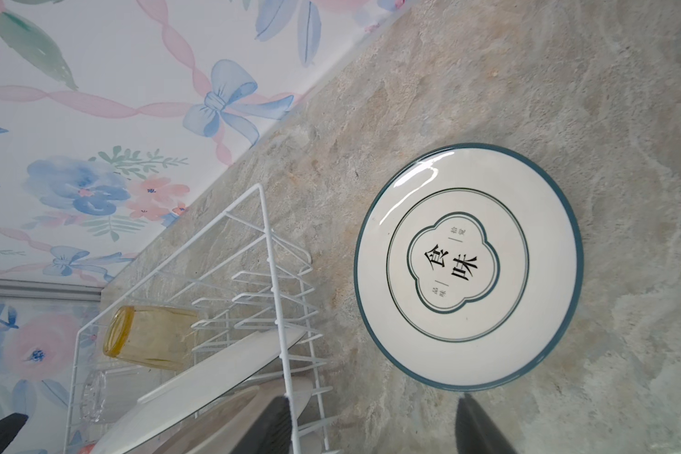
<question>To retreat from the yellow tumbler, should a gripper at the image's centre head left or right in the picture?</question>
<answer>right</answer>
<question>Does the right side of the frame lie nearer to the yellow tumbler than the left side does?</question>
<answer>no</answer>
